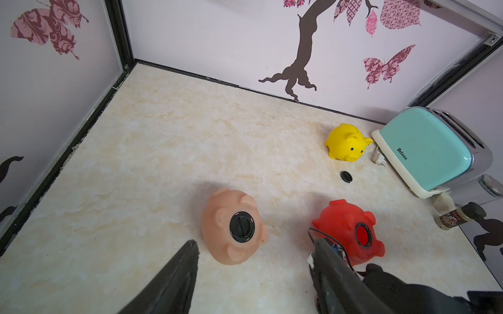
The fitted plug located at (242, 227) is approximately 4 cm in width.
Edge to edge, the peach-pink piggy bank located at (217, 217) spans 10 cm.
By my estimate, the peach-pink piggy bank located at (217, 217) is 27 cm from the camera.
